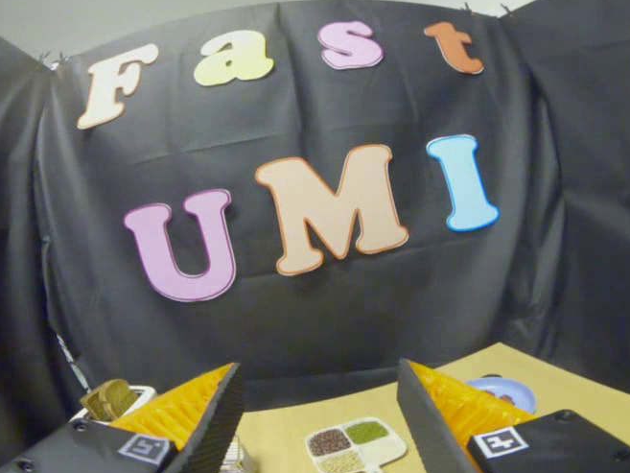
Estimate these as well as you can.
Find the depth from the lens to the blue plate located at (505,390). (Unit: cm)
43.7 centimeters from the camera.
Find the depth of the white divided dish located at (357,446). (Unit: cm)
38.7 centimeters from the camera.
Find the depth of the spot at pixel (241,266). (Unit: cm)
69.5 centimeters from the camera.
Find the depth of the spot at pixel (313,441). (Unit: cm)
41.2 centimeters from the camera.
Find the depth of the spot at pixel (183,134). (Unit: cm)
69.8 centimeters from the camera.
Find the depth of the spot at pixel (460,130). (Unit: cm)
79.7 centimeters from the camera.
